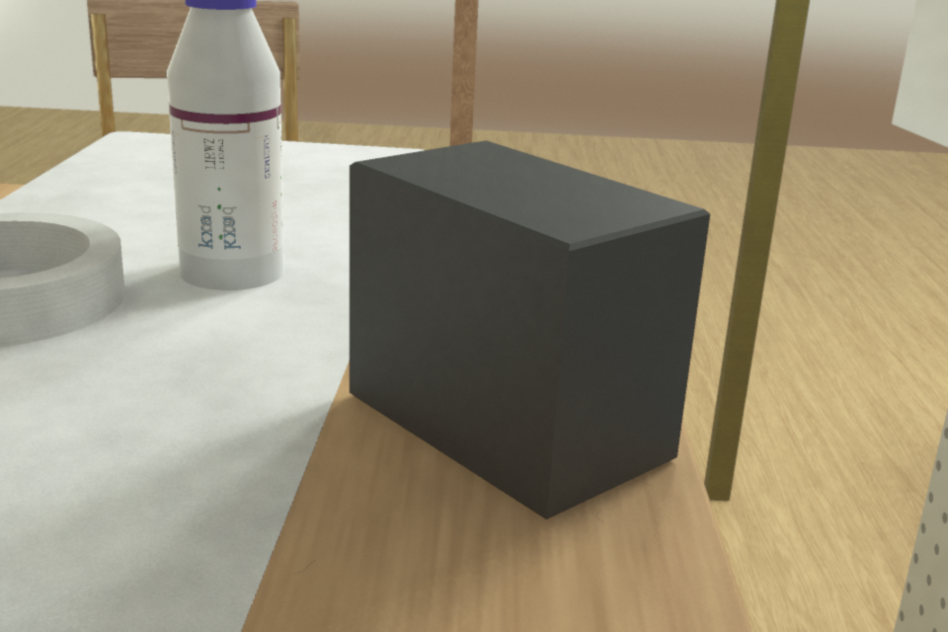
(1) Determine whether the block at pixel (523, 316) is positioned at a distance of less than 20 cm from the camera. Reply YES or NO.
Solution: NO
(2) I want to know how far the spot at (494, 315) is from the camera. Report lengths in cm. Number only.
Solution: 32.8
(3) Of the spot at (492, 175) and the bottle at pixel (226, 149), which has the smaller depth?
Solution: spot at (492, 175)
